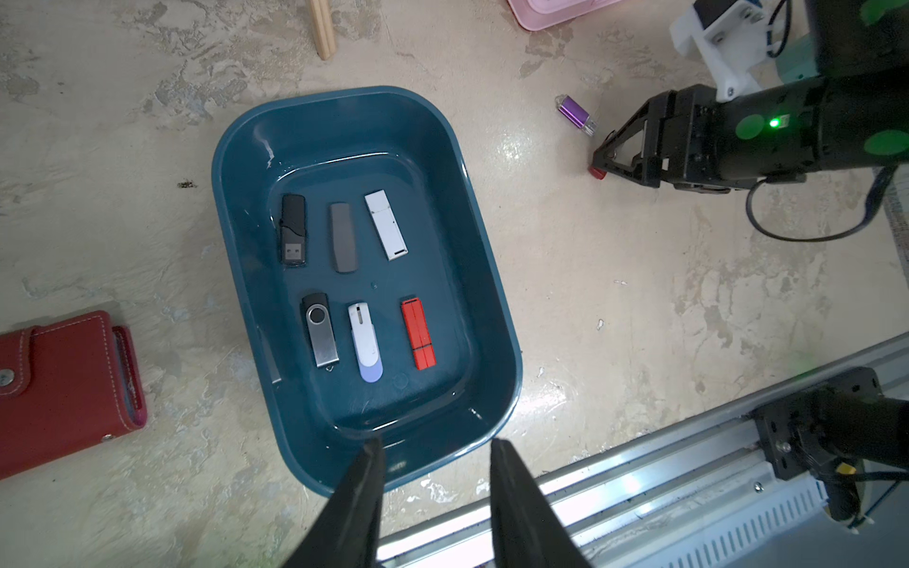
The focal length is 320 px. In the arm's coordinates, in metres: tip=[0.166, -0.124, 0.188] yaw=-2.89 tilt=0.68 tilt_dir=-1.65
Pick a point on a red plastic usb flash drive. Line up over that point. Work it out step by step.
Red plastic usb flash drive: at (412, 306)
Where the gripper would land: (388, 378)
Gap right in the image ≈ 0.017 m
Gap up in the image ≈ 0.055 m
Image right, in the arm's axes = (cos(yaw), sin(yaw)) = (cos(-2.89), sin(-2.89)) = (-0.969, -0.249)
Image up, in the arm's axes = (-sin(yaw), cos(yaw)) = (0.249, -0.969)
Move = gap right × image right + gap up × image up = 0.017 × (-0.969, -0.249) + 0.055 × (0.249, -0.969) = (-0.003, -0.058) m
Goal = tip + move = (0.166, -0.124) + (-0.003, -0.058) = (0.163, -0.182) m
Distance to move = √((-0.003)² + (-0.058)²) = 0.058 m
Lined up already (within 0.02 m)? 0.058 ≥ 0.02, so no
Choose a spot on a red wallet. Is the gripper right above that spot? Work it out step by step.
Red wallet: at (71, 387)
Where the gripper would land: (388, 378)
Gap right in the image ≈ -0.200 m
Gap up in the image ≈ 0.002 m
Image right, in the arm's axes = (cos(yaw), sin(yaw)) = (cos(-2.89), sin(-2.89)) = (-0.969, -0.249)
Image up, in the arm's axes = (-sin(yaw), cos(yaw)) = (0.249, -0.969)
Move = gap right × image right + gap up × image up = -0.200 × (-0.969, -0.249) + 0.002 × (0.249, -0.969) = (0.194, 0.048) m
Goal = tip + move = (0.166, -0.124) + (0.194, 0.048) = (0.360, -0.076) m
Distance to move = √(0.194² + 0.048²) = 0.200 m
Lined up (within 0.02 m)? 0.200 ≥ 0.02, so no
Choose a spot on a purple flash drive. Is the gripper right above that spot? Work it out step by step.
Purple flash drive: at (566, 105)
Where the gripper would land: (388, 378)
Gap right in the image ≈ 0.181 m
Gap up in the image ≈ 0.258 m
Image right, in the arm's axes = (cos(yaw), sin(yaw)) = (cos(-2.89), sin(-2.89)) = (-0.969, -0.249)
Image up, in the arm's axes = (-sin(yaw), cos(yaw)) = (0.249, -0.969)
Move = gap right × image right + gap up × image up = 0.181 × (-0.969, -0.249) + 0.258 × (0.249, -0.969) = (-0.111, -0.295) m
Goal = tip + move = (0.166, -0.124) + (-0.111, -0.295) = (0.055, -0.419) m
Distance to move = √((-0.111)² + (-0.295)²) = 0.315 m
Lined up (within 0.02 m)? 0.315 ≥ 0.02, so no
